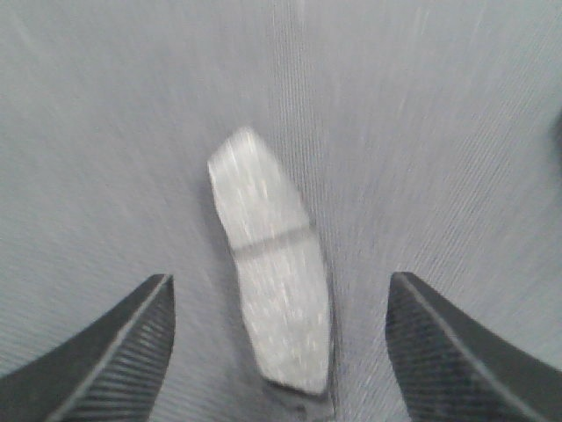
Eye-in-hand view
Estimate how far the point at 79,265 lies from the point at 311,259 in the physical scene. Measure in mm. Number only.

102

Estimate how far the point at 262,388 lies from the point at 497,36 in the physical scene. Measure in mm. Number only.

200

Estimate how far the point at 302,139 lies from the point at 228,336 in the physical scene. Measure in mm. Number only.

95

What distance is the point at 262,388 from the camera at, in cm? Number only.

16.8

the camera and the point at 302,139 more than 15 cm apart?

Yes.

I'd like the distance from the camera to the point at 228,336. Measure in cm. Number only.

17.6

